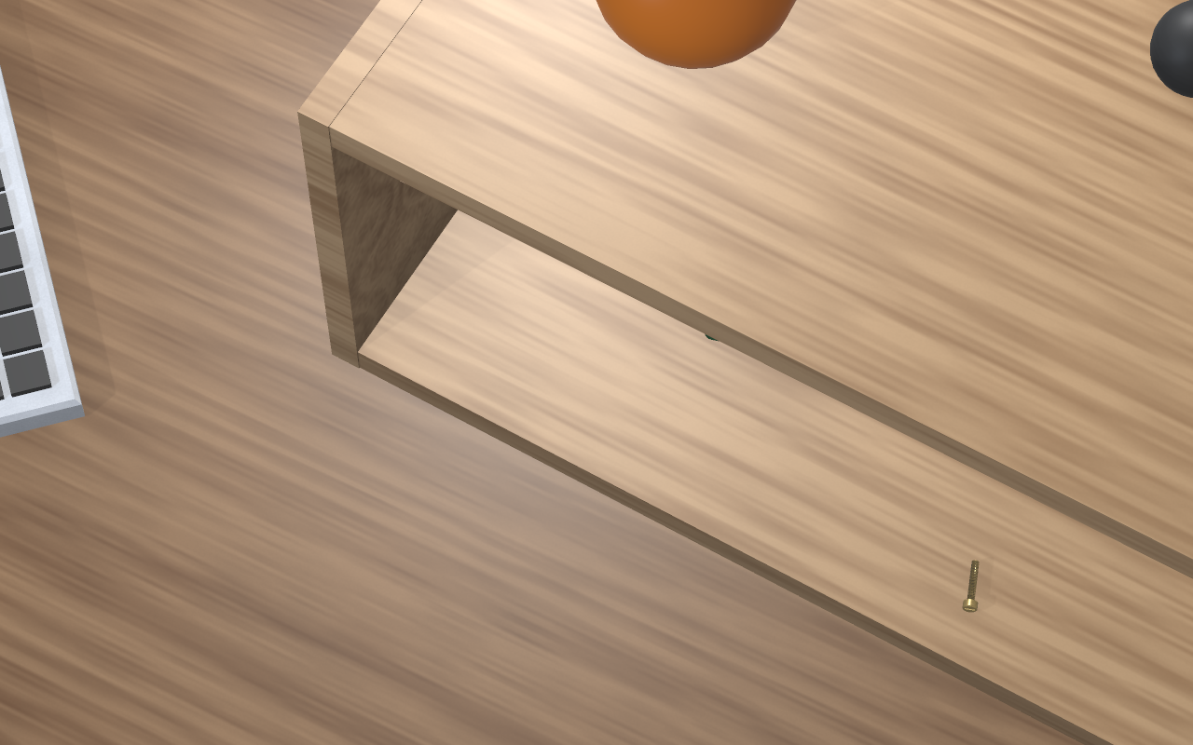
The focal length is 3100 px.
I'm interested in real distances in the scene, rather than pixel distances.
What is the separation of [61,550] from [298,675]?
10.8 centimetres

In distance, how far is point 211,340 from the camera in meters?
1.249

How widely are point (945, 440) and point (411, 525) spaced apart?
0.855 feet

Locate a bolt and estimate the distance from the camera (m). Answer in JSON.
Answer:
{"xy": [971, 593], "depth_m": 1.179}

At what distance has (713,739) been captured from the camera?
3.833 ft

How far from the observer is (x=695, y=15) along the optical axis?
1051 mm

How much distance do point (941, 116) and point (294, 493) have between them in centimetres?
30.3

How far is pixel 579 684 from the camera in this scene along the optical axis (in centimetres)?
117.9

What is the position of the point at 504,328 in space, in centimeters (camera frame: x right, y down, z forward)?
(-3.7, -1.8, 123.8)

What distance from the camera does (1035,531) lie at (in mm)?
1196

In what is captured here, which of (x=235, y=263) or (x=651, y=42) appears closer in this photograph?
(x=651, y=42)

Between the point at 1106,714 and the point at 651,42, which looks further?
the point at 1106,714

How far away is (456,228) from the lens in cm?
126.0

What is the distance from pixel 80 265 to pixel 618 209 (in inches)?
11.46

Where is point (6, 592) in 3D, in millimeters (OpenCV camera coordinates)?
(-227, 85, 1195)

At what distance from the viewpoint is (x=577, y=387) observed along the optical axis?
4.020ft

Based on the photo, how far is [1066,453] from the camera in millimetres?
1029

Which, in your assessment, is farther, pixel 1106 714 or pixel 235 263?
pixel 235 263
